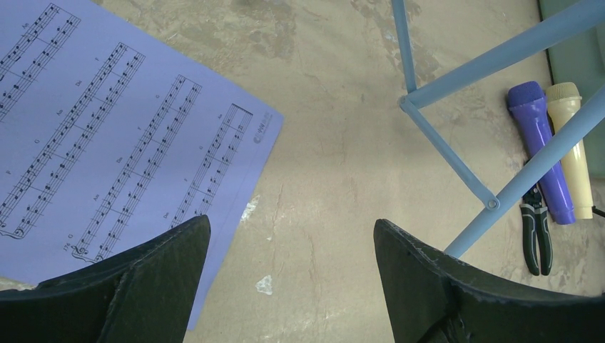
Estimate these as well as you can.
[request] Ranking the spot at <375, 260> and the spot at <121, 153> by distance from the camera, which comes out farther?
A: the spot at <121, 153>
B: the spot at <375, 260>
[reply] B
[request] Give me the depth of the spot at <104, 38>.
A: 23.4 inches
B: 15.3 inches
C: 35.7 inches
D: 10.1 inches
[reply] D
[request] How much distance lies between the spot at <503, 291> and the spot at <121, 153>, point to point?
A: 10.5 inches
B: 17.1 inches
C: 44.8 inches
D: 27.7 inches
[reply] A
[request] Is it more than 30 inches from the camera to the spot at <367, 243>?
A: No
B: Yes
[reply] A
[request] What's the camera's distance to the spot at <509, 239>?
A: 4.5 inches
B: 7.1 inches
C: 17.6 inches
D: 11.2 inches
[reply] C
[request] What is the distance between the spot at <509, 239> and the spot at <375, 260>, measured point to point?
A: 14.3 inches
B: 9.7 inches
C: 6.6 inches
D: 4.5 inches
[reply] B
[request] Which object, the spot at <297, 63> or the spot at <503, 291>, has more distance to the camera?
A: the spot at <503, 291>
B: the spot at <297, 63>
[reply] B
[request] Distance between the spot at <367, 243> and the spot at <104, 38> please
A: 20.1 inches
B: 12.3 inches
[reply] B
